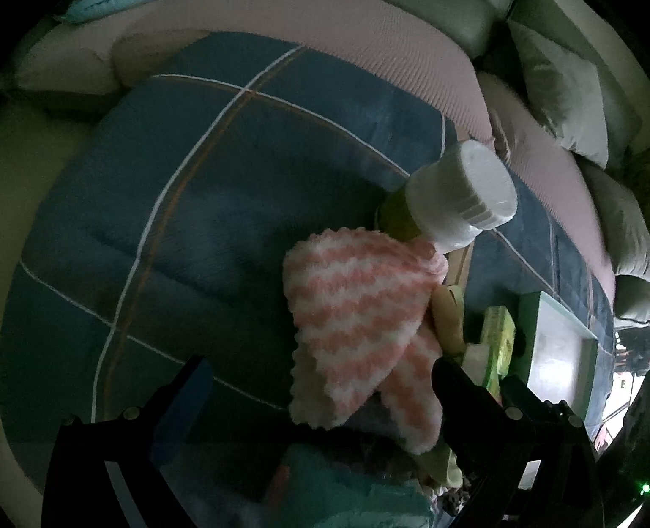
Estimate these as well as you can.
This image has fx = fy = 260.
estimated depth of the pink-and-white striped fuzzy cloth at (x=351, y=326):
132mm
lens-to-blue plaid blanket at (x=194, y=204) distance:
145mm
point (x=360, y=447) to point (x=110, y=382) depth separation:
34mm
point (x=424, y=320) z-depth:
152mm
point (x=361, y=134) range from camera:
203mm
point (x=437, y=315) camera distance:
153mm
